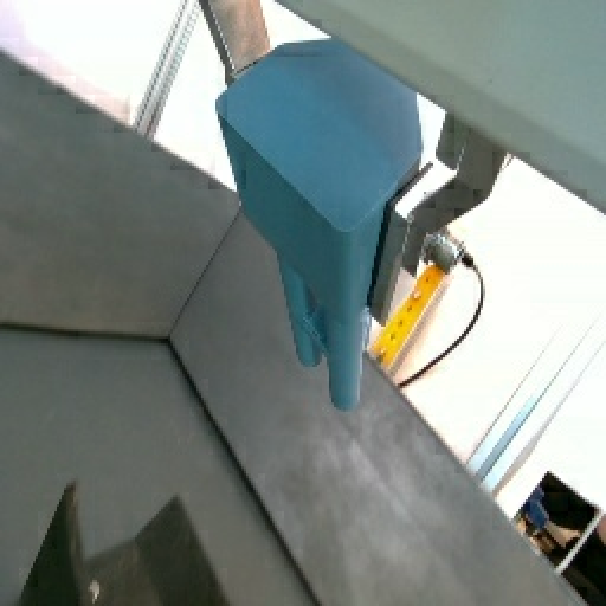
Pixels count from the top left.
| point <143, 581> z distance from camera | 277 mm. |
| point <427, 273> → point <143, 581> length | 444 mm. |
| point <299, 384> depth from viewpoint | 482 mm. |
| point <207, 233> distance from lens | 583 mm. |
